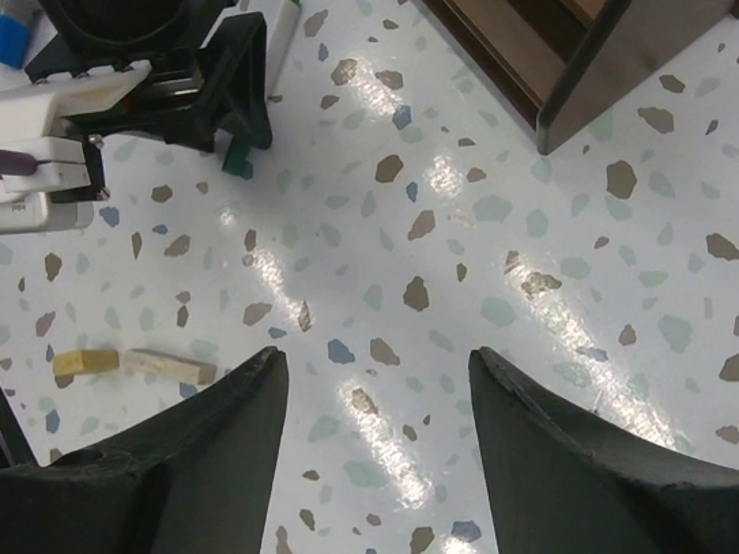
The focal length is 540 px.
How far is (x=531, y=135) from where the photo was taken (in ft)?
0.996

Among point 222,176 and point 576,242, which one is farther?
point 222,176

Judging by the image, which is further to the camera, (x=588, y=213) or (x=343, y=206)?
(x=343, y=206)

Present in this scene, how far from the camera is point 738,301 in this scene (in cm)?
26.5

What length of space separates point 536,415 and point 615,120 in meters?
0.251

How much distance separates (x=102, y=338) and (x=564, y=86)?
318 mm

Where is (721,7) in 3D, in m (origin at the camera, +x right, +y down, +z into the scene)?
(0.176, -0.135, 0.266)

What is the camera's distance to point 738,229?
26.9cm

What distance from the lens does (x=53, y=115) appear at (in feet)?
0.605

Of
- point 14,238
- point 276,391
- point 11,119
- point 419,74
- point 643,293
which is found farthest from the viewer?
point 14,238

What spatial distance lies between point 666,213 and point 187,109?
24.1 centimetres

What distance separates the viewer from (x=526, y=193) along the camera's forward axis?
30.0 cm

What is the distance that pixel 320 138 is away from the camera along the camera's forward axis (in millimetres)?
337

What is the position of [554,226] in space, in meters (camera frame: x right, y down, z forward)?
(0.102, -0.028, 0.293)

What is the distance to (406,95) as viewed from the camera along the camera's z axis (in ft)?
1.070

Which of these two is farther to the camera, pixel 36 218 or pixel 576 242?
pixel 576 242

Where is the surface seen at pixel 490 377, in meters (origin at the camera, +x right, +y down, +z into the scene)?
(0.028, 0.023, 0.122)

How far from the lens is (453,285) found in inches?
11.95

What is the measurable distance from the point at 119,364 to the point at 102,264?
6.9 cm

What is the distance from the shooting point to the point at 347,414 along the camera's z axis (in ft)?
1.016

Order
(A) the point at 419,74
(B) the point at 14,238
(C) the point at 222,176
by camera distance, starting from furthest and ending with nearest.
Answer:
(B) the point at 14,238 > (C) the point at 222,176 > (A) the point at 419,74

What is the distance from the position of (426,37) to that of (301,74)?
82 millimetres

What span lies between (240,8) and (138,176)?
5.20 inches
